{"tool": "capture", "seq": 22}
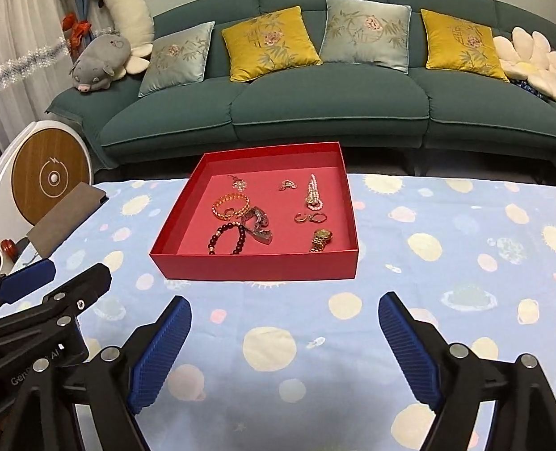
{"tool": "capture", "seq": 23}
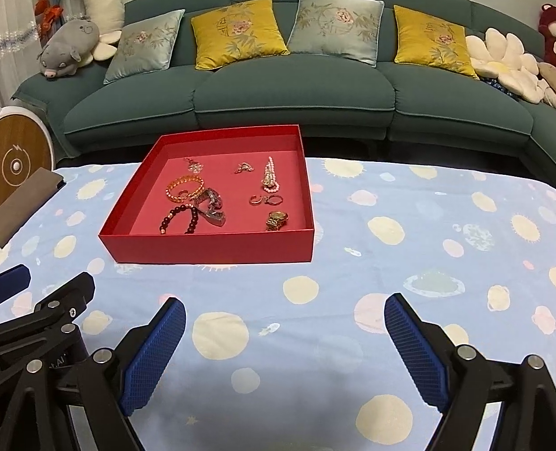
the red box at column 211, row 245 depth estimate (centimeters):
26.8
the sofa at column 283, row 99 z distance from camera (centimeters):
83.1
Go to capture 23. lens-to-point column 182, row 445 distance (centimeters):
15.8
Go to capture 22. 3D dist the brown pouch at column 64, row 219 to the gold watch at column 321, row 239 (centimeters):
53.4
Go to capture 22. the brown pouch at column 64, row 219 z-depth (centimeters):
46.3
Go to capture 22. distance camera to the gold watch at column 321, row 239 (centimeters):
32.5
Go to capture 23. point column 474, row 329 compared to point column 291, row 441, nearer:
point column 291, row 441
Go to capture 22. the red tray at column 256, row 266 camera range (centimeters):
29.2
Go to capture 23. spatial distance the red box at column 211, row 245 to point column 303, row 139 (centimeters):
109.8
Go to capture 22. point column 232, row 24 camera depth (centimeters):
116.8
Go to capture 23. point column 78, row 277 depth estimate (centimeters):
12.6
